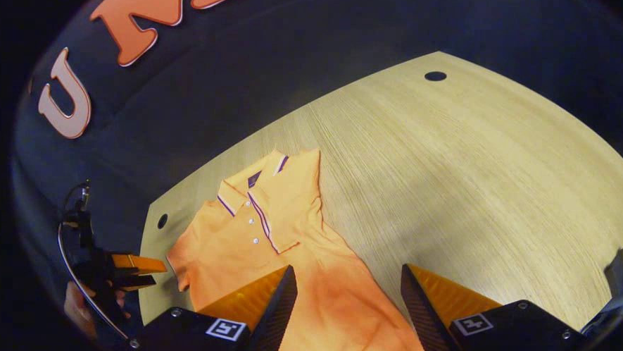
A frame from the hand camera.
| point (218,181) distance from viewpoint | 51.5 cm |
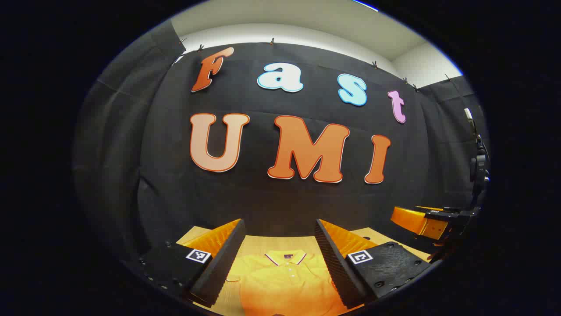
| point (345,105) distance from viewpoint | 65.1 cm |
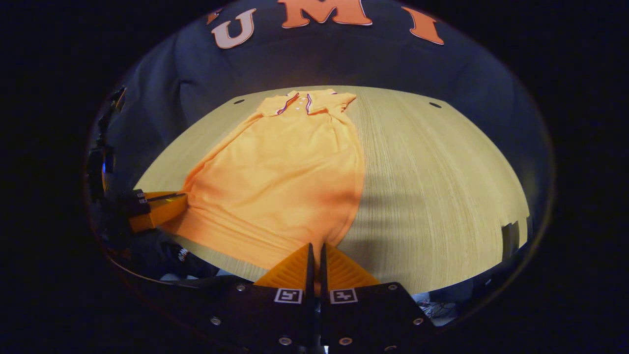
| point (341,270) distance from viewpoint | 9.6 cm |
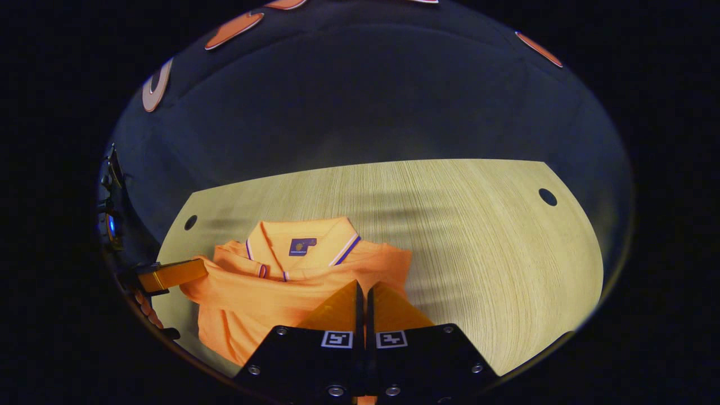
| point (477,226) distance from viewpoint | 20.6 cm |
